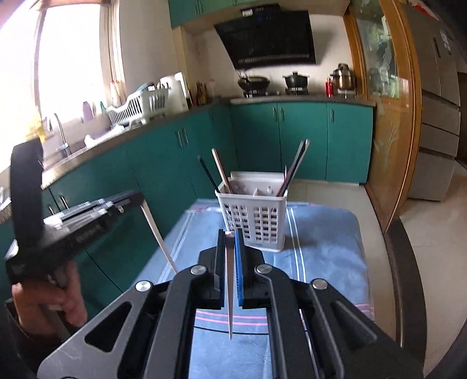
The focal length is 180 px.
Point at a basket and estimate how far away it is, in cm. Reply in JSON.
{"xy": [253, 209], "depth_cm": 35.3}
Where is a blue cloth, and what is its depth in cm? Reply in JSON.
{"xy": [323, 245], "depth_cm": 37.8}
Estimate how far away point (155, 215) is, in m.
0.82
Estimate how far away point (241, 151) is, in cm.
167.0
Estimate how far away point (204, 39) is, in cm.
158.4
